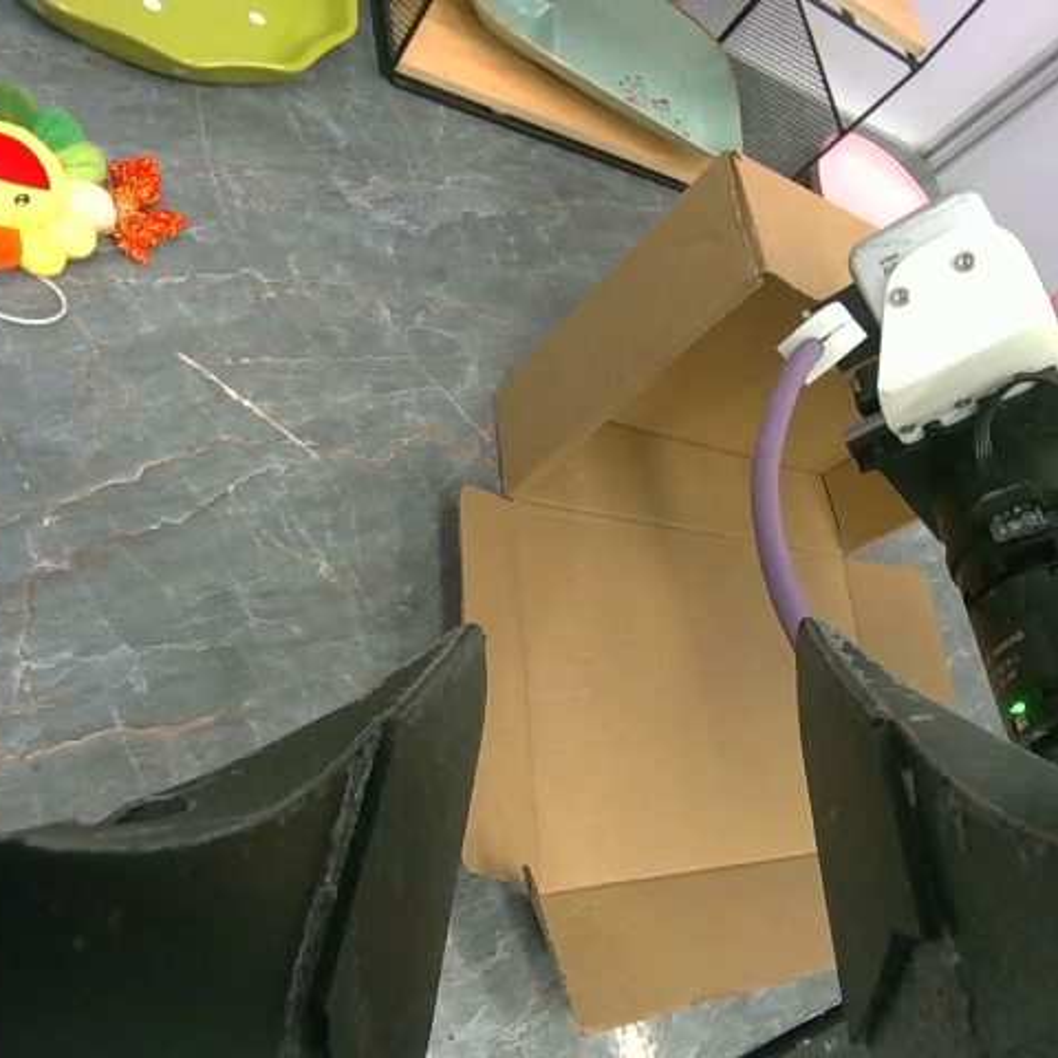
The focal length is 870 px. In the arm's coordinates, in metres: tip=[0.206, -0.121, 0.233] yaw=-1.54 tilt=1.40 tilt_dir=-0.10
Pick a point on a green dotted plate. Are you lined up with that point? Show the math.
Green dotted plate: at (236, 42)
Where the gripper would land if it went straight down: (268, 812)
Gap right in the image ≈ -0.086 m
Gap up in the image ≈ 0.343 m
Image right, in the arm's axes = (cos(yaw), sin(yaw)) = (cos(-1.54), sin(-1.54)) = (0.031, -1.000)
Image up, in the arm's axes = (-sin(yaw), cos(yaw)) = (1.000, 0.031)
Move = gap right × image right + gap up × image up = -0.086 × (0.031, -1.000) + 0.343 × (1.000, 0.031) = (0.340, 0.097) m
New position = tip + move = (0.206, -0.121) + (0.340, 0.097) = (0.546, -0.024) m
Length of the move = √(0.340² + 0.097²) = 0.354 m
Lined up (within 0.02 m)? 0.354 ≥ 0.02, so no
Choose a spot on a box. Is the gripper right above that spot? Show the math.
Box: at (640, 787)
Where the gripper would land if it went straight down: (268, 812)
Gap right in the image ≈ 0.167 m
Gap up in the image ≈ 0.029 m
Image right, in the arm's axes = (cos(yaw), sin(yaw)) = (cos(-1.54), sin(-1.54)) = (0.031, -1.000)
Image up, in the arm's axes = (-sin(yaw), cos(yaw)) = (1.000, 0.031)
Move = gap right × image right + gap up × image up = 0.167 × (0.031, -1.000) + 0.029 × (1.000, 0.031) = (0.034, -0.166) m
New position = tip + move = (0.206, -0.121) + (0.034, -0.166) = (0.240, -0.287) m
Length of the move = √(0.034² + (-0.166)²) = 0.169 m
Lined up (within 0.02 m)? 0.169 ≥ 0.02, so no
